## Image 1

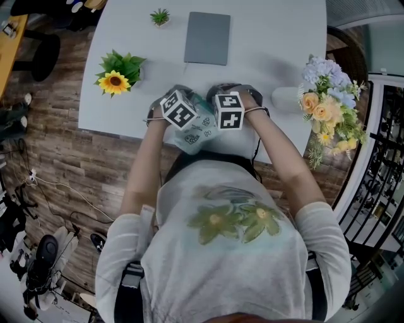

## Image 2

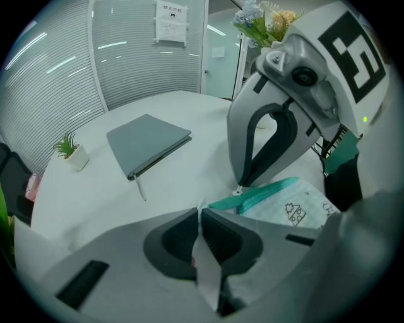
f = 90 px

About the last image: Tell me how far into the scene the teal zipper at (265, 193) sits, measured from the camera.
Maybe 10.4 cm.
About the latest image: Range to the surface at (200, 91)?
The surface at (200, 91) sits about 111.3 cm away.
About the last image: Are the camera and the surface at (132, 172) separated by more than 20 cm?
no
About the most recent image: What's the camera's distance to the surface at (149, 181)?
The camera is 13.2 cm from the surface at (149, 181).
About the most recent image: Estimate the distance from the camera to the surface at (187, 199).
11.8 cm from the camera.
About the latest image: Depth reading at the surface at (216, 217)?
Maybe 8.6 cm.
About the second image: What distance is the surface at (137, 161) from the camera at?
The depth is 13.8 cm.
